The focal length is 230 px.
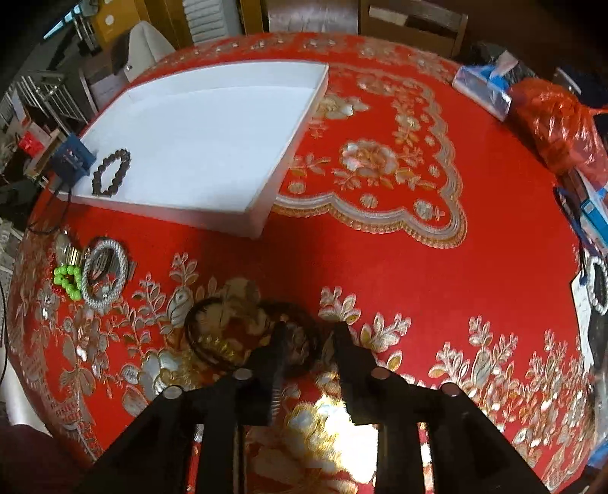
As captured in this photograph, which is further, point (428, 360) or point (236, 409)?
point (428, 360)

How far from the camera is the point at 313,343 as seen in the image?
127mm

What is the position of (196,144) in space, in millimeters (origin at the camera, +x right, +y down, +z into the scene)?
(-103, -117, 178)

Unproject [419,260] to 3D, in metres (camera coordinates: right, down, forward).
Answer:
(0.075, -0.006, 0.142)

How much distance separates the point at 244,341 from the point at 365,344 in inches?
2.73

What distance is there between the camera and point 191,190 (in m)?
0.161

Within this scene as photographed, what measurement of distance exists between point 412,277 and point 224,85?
12.11 inches

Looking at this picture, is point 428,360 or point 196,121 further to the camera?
point 196,121

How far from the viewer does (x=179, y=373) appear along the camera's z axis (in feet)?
0.395

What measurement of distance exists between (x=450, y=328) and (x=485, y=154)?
0.671 ft

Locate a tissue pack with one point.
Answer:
[483,87]

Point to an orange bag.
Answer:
(562, 125)

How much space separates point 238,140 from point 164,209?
0.096 m

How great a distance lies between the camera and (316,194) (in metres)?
0.158

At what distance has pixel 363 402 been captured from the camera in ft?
0.227

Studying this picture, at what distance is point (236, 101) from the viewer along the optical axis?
0.203 meters

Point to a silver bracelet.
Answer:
[105,274]

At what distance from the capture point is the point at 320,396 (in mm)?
117

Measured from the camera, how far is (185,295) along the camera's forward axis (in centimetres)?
13.7

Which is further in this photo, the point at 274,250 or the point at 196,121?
the point at 196,121
